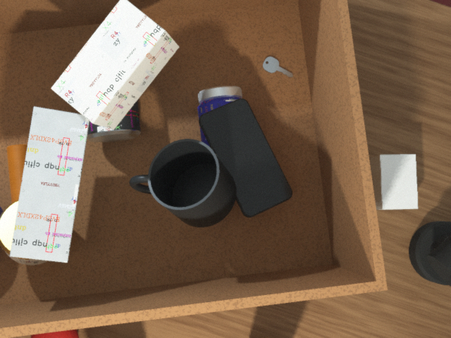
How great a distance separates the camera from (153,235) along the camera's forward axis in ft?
2.682

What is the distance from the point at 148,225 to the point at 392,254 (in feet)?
1.137

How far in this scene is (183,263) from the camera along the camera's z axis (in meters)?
0.815

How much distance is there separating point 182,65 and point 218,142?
0.151 m

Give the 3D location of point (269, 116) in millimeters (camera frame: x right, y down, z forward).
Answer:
(63, -75, 835)

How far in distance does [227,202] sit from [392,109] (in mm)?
303

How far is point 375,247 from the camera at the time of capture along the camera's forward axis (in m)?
0.607

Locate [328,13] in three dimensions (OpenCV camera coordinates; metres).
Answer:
(0.118, -0.180, 0.676)

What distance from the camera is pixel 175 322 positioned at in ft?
2.662

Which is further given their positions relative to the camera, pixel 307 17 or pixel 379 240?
pixel 307 17

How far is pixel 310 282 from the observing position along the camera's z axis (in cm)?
65.4

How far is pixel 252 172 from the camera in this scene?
2.467 ft

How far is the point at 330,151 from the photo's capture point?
74.7 cm

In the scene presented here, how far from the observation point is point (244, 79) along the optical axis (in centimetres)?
83.9

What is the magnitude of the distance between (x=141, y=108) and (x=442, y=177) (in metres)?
0.440

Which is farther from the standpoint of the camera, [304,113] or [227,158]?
[304,113]

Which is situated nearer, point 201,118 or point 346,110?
point 346,110
